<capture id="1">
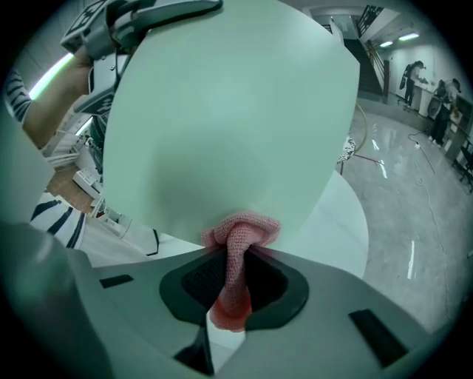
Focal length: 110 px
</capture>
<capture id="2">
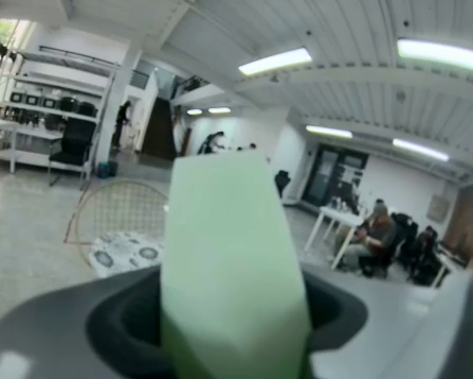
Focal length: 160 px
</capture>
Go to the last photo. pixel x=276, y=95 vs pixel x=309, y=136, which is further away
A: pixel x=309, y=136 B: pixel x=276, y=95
A
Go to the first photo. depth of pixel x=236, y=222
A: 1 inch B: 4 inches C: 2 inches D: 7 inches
B
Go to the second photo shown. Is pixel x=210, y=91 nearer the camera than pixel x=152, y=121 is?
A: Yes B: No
A
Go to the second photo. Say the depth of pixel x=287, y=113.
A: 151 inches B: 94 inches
A
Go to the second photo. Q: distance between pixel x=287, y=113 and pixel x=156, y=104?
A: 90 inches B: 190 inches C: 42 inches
B
